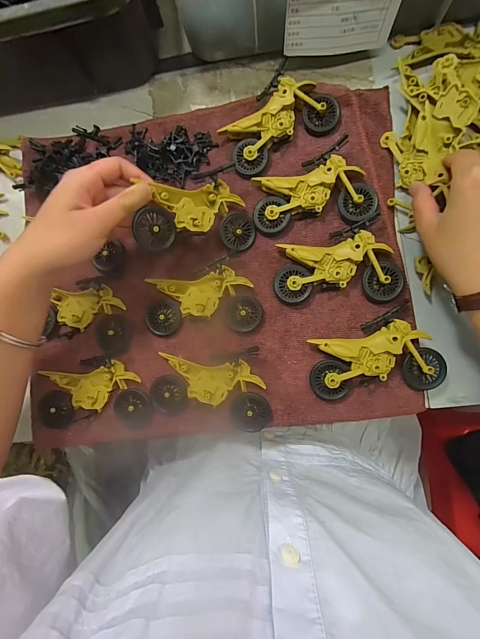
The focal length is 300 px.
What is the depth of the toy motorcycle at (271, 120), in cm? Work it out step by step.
Edges: (232, 160), (336, 100)
Physical size: about 12.1 cm
Size in the image = sqrt((336 - 232)^2 + (160 - 100)^2) = 120 px
Depth = focal length * physical size / size in the image = 300 * 12.1 / 120 = 30.2 cm
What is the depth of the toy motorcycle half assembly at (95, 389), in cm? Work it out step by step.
Edges: (37, 373), (141, 383)
Physical size: about 10.6 cm
Size in the image = sqrt((141 - 37)^2 + (383 - 373)^2) = 104 px
Depth = focal length * physical size / size in the image = 300 * 10.6 / 104 = 30.6 cm
